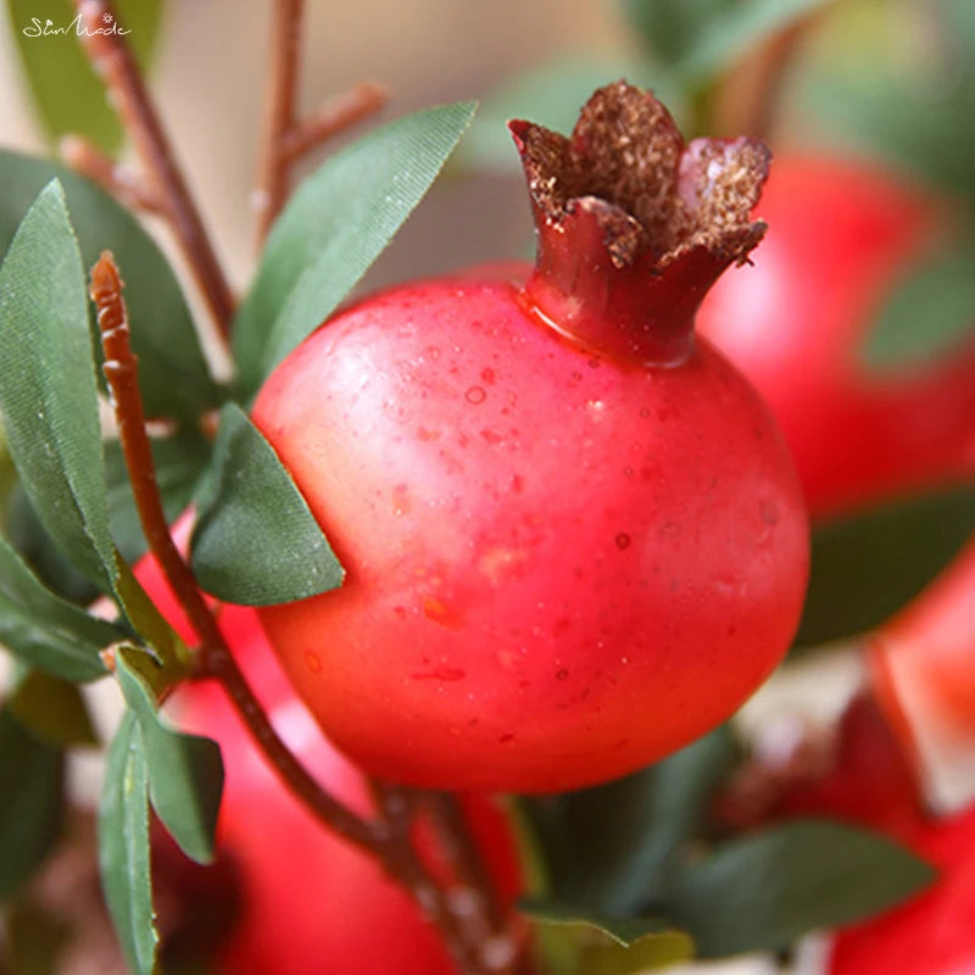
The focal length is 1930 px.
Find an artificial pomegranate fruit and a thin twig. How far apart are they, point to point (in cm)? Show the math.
Artificial pomegranate fruit: pixel (546, 482), depth ≈ 13.3 cm
Thin twig: pixel (179, 568), depth ≈ 14.8 cm
Gap in the image plane ≈ 2.8 cm
Depth gap = 14.8 - 13.3 = 1.5 cm
Straight-line distance = √(gap in the image plane² + depth gap²) = √(2.8² + 1.5²) = 3.2 cm
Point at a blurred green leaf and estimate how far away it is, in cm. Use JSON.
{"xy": [339, 232], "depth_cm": 15.0}
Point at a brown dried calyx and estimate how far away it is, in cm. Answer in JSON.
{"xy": [646, 180], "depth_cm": 14.4}
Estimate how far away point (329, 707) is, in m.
0.141
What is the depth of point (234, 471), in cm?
14.5
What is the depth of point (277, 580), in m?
0.139
